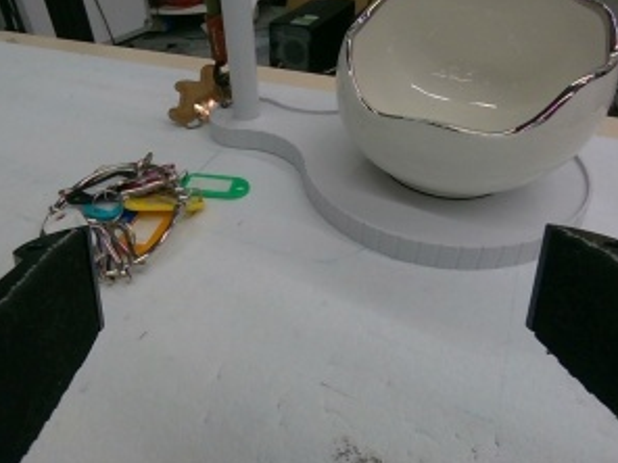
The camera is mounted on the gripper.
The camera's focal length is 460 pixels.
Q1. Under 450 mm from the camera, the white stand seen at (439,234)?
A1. Yes.

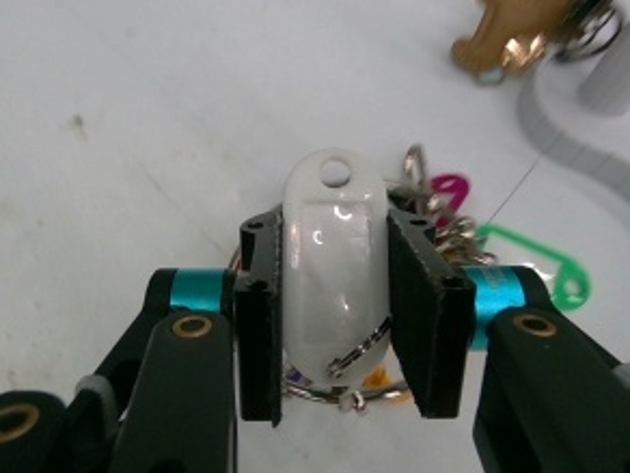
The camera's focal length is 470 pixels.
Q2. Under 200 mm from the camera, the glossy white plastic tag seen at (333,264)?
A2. Yes.

